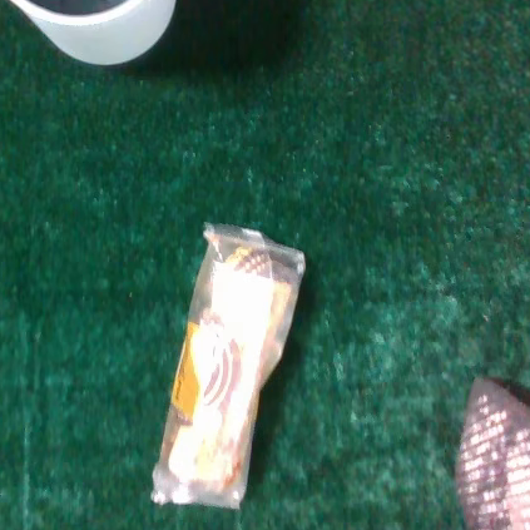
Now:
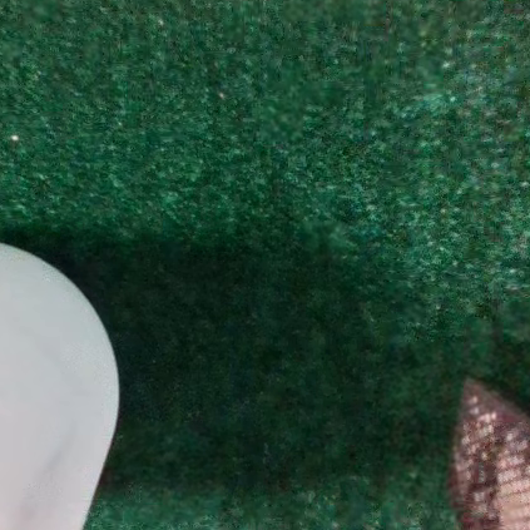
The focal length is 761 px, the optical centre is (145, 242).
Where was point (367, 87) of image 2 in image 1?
out of view
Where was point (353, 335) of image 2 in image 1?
out of view
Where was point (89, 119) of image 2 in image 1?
out of view
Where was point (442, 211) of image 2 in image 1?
out of view
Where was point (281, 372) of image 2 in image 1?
[248, 8]
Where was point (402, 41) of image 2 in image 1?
out of view
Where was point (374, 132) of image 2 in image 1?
out of view
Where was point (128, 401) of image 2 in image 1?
[172, 25]
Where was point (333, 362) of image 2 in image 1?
[273, 3]
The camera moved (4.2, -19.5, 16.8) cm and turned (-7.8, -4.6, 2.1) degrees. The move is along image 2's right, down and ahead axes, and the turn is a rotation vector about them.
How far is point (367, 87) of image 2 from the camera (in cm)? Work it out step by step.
Same point in image 1: out of view, so can't triangulate
Depth by eye ≈ 16.6 cm
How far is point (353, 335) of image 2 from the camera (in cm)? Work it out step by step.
Same point in image 1: out of view, so can't triangulate
Depth by eye ≈ 17.6 cm
